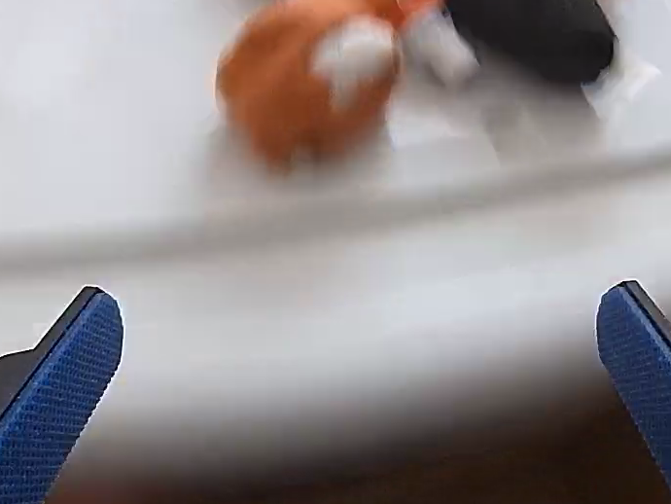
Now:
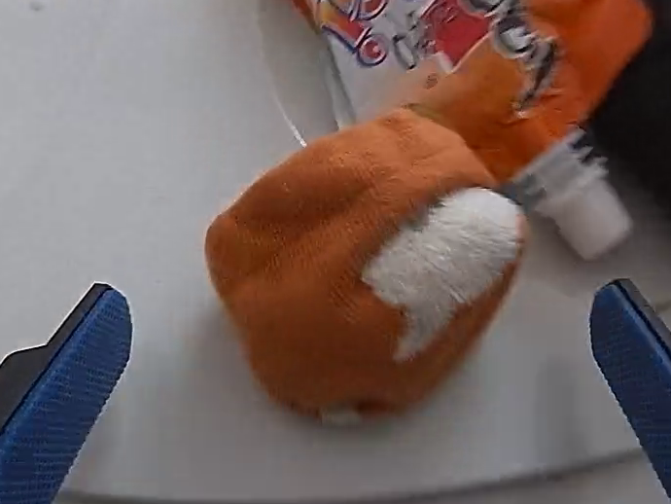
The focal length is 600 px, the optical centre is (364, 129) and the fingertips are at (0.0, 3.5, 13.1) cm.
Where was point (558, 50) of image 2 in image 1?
out of view
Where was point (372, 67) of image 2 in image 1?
out of view
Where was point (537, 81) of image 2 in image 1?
out of view
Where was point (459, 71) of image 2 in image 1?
out of view
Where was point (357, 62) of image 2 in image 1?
out of view
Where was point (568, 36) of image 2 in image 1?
out of view
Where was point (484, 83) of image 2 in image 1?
out of view
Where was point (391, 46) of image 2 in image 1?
out of view
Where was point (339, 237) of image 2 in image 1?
[291, 45]
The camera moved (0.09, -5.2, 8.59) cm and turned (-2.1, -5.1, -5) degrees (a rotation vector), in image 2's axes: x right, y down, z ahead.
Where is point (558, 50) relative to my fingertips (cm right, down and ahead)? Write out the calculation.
In image 1: out of view, so can't triangulate
Depth by eye: about 13.8 cm
Right of the camera: about 4.7 cm
Down from the camera: about -1.9 cm
Offset = (right, down, depth) - fingertips = (4.7, -1.9, 13.8) - (0.0, 3.5, 13.1) = (4.7, -5.4, 0.7) cm
Between the fingers? no
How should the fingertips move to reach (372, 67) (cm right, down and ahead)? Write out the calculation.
In image 1: out of view, so can't triangulate
Depth by eye: about 15.5 cm
Right of the camera = (x - centre x) * depth / focal length = (372 - 364) * 15.5 / 600 = 0.2 cm
Down from the camera = (y - centre y) * depth / focal length = (67 - 129) * 15.5 / 600 = -1.6 cm
Offset = (right, down, depth) - fingertips = (0.2, -1.6, 15.5) - (0.0, 3.5, 13.1) = (0.2, -5.1, 2.4) cm
Between the fingers? no
